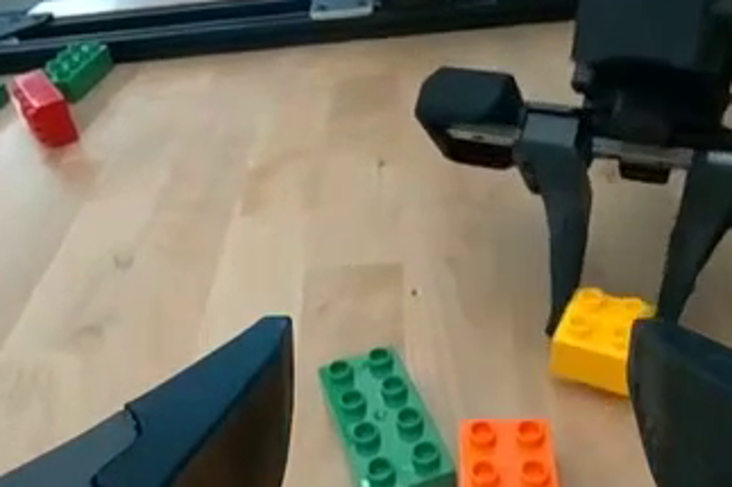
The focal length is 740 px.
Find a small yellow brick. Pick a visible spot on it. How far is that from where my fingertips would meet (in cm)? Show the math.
Where the fingertips would meet: pixel (461, 364), depth: about 11.0 cm
Small yellow brick: pixel (592, 334), depth: about 27.9 cm
Ahead = object depth - fingertip depth = 27.9 - 11.0 = 16.9 cm
Right of the fingertips: about 6.6 cm
Down from the fingertips: about 1.8 cm
Distance = sqrt(ahead^2 + right^2 + down^2) = sqrt(16.9^2 + 6.6^2 + 1.8^2) = 18.2 cm
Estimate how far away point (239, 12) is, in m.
0.62
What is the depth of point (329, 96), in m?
0.51
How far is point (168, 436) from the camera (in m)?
0.07
